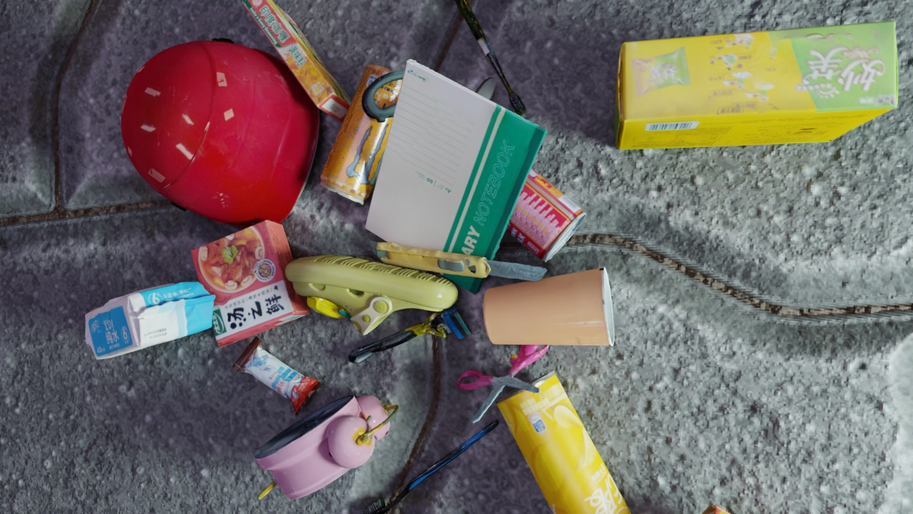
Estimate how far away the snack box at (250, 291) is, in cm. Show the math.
Opposite edges: (232, 233), (263, 332)
Physical size parallel to the image plane ~ 12.0 cm
Size in the image = sqrt((263 - 232)**2 + (332 - 233)**2) = 104 px
Focal length ~ 650 px
Distance from the camera = focal length * physical size / size in the image = 650 * 12.0 / 104 = 75.0 cm
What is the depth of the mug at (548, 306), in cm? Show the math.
Opposite edges: (483, 316), (613, 305)
Physical size parallel to the image plane ~ 13.2 cm
Size in the image = sqrt((613 - 483)**2 + (316 - 305)**2) = 130 px
Distance from the camera = focal length * physical size / size in the image = 650 * 13.2 / 130 = 66.0 cm
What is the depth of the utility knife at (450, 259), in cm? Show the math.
Opposite edges: (375, 250), (543, 276)
Physical size parallel to the image plane ~ 18.0 cm
Size in the image = sqrt((543 - 375)**2 + (276 - 250)**2) = 170 px
Distance from the camera = focal length * physical size / size in the image = 650 * 18.0 / 170 = 68.8 cm
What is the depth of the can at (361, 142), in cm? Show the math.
Opposite edges: (389, 69), (340, 195)
Physical size parallel to the image plane ~ 14.9 cm
Size in the image = sqrt((389 - 340)**2 + (195 - 69)**2) = 135 px
Distance from the camera = focal length * physical size / size in the image = 650 * 14.9 / 135 = 71.7 cm
